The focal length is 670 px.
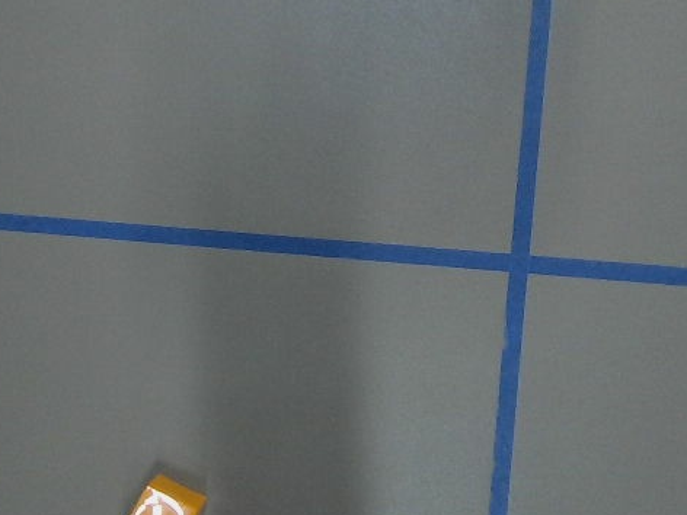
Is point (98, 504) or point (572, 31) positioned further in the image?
point (98, 504)

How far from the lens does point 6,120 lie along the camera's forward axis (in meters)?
0.388

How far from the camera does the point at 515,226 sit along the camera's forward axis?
14.39 inches

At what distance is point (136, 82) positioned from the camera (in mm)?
382

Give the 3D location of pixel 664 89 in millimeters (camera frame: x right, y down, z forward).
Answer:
(170, -89, 358)

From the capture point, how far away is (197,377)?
38.2 centimetres

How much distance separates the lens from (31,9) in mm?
386

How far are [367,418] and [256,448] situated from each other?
65 mm

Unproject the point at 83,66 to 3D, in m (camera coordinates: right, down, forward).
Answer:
(-0.150, -0.111, 0.384)

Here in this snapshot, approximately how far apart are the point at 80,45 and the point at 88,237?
0.111 metres

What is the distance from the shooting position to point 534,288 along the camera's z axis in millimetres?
366

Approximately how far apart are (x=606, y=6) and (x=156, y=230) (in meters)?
0.275

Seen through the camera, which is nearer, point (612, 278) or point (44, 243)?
point (612, 278)

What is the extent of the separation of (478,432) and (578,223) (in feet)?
0.412

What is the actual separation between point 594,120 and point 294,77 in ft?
0.539

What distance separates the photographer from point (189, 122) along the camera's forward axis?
379 millimetres

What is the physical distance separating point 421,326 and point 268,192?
11.3 centimetres

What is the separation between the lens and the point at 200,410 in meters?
0.382

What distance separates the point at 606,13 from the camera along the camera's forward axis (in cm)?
36.0

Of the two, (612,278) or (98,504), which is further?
(98,504)

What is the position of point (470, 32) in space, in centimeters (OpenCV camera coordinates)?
(6.9, -12.3, 36.6)
